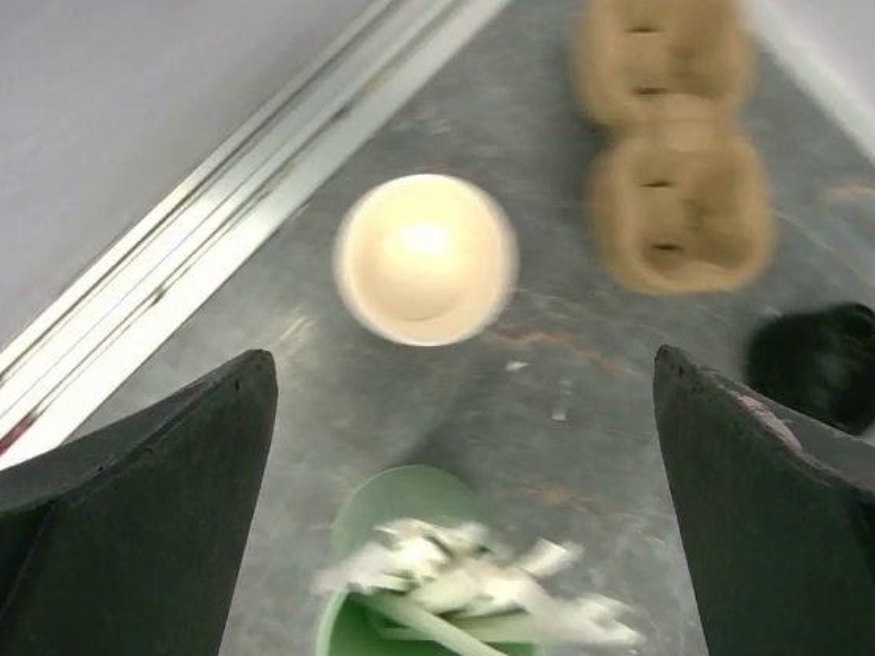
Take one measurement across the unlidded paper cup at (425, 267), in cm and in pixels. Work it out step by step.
Actual size ~ 8.8 cm
Edges: (425, 173), (425, 345)
Size in pixels = 345 - 173 = 172 px
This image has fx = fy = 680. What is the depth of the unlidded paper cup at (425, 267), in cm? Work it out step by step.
Depth = focal length * actual size / size in pixels = 680 * 8.8 / 172 = 34.8 cm
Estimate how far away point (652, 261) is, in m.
0.434
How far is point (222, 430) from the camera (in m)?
0.117
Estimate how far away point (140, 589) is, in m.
0.088
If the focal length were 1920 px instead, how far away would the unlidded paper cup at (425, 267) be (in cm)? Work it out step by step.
Depth = focal length * actual size / size in pixels = 1920 * 8.8 / 172 = 98.2 cm
